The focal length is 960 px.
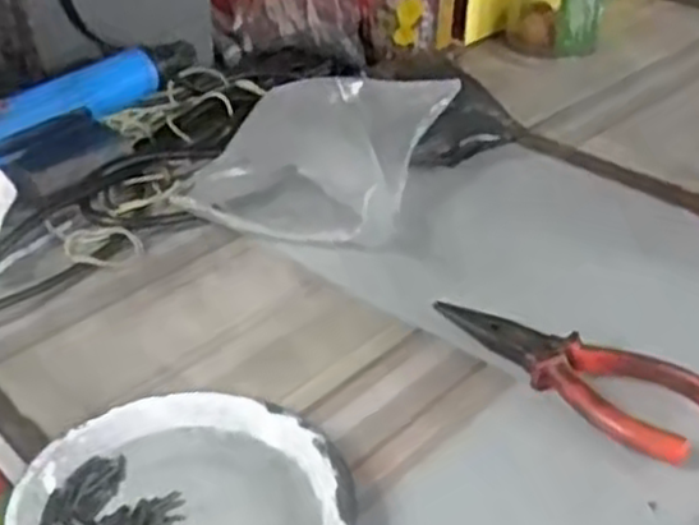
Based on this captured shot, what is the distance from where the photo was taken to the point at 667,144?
0.690 metres

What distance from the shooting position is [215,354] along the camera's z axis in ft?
1.597

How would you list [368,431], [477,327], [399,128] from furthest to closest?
1. [399,128]
2. [477,327]
3. [368,431]

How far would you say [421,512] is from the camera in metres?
0.400

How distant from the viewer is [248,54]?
811 mm

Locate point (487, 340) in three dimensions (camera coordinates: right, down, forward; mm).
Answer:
(70, 40, 486)

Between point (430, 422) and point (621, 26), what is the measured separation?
61.1cm

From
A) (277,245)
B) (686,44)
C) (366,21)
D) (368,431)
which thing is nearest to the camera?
(368,431)

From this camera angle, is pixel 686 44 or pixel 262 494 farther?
pixel 686 44

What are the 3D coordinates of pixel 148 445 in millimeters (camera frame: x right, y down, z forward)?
(-90, 82, 423)

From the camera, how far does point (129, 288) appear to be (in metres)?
0.532

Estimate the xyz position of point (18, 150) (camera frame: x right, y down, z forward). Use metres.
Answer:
(-0.202, -0.069, 0.582)

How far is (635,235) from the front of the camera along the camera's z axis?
1.919 feet

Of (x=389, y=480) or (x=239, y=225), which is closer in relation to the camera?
(x=389, y=480)

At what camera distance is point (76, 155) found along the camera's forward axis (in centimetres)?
60.7

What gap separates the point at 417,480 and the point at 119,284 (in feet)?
0.705

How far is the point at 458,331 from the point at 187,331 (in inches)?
5.62

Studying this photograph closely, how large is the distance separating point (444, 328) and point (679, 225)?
19.0 cm

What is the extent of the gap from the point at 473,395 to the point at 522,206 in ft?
0.630

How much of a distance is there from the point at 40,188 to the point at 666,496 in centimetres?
39.9

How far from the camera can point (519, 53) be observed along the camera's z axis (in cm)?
87.8

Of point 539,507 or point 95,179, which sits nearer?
point 539,507

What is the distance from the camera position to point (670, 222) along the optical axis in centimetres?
60.0
